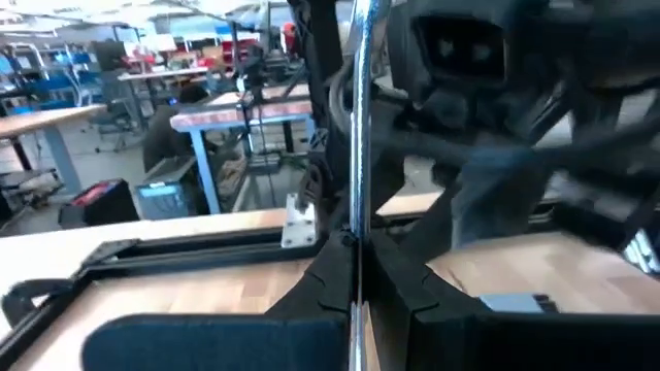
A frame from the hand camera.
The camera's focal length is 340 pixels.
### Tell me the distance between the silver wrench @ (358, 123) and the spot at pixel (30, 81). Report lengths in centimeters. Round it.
About 543 cm, straight-line.

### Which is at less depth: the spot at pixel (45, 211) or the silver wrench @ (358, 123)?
The closer one is the silver wrench @ (358, 123).

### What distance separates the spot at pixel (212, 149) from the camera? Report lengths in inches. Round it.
73 in from the camera.

